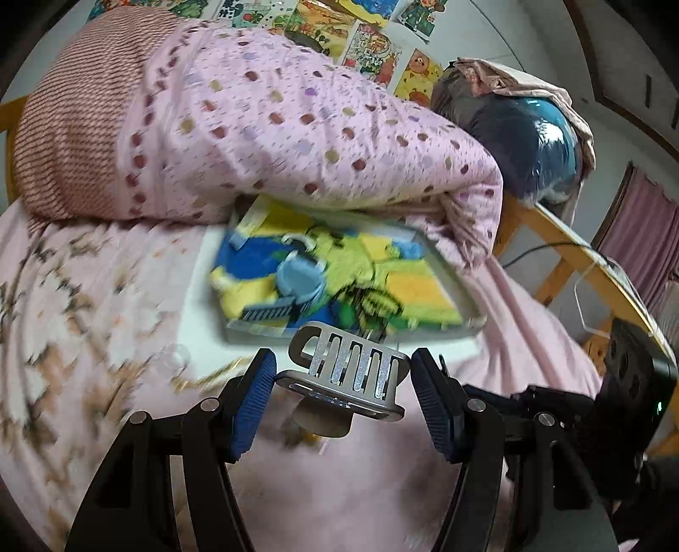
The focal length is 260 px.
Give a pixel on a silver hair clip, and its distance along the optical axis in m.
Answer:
(348, 374), 0.101 m

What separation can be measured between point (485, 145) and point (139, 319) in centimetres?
72.7

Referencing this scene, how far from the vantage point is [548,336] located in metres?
0.396

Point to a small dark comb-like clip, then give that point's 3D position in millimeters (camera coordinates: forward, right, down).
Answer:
(270,314), at (215, -60, 24)

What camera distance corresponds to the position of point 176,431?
6.1 cm

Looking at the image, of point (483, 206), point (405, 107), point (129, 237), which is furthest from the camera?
point (483, 206)

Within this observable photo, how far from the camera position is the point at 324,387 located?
0.095 m

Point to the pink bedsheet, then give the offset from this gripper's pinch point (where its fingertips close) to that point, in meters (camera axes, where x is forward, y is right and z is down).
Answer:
(382, 488), offset (0.029, 0.033, 0.126)

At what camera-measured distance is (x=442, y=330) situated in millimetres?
289

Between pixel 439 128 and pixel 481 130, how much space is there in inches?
9.89

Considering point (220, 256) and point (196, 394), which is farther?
point (220, 256)

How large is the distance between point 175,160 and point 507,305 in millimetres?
604

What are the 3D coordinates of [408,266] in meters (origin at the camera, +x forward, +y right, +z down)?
(0.437, 0.117, -0.035)

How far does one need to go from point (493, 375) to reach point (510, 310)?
0.214 metres

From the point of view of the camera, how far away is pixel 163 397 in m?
0.154

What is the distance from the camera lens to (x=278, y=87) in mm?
266

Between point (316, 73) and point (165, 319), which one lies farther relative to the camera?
point (316, 73)

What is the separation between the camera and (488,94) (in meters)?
0.445

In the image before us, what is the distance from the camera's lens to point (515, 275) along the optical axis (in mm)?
536

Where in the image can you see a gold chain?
[208, 378]

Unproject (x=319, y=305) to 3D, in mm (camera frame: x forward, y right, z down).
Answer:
(293, -24, 22)
